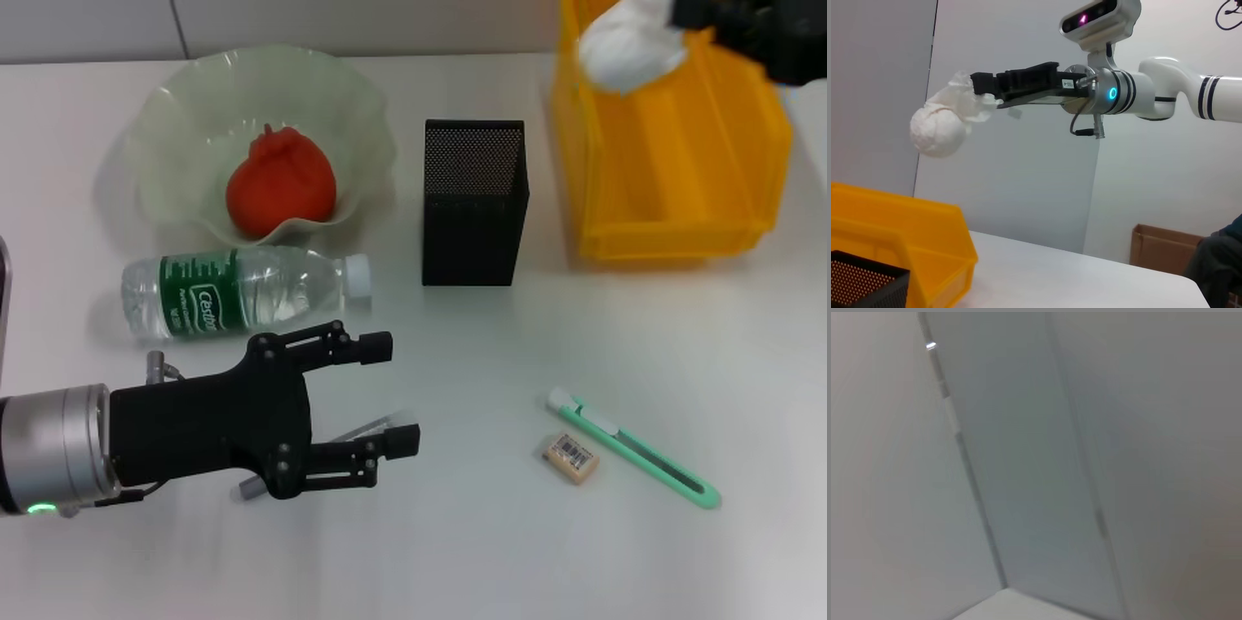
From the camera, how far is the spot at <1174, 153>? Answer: 2.988 meters
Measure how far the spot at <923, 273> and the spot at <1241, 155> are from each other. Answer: 3.019 meters
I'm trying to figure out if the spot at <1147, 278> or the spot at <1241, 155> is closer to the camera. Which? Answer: The spot at <1147, 278>
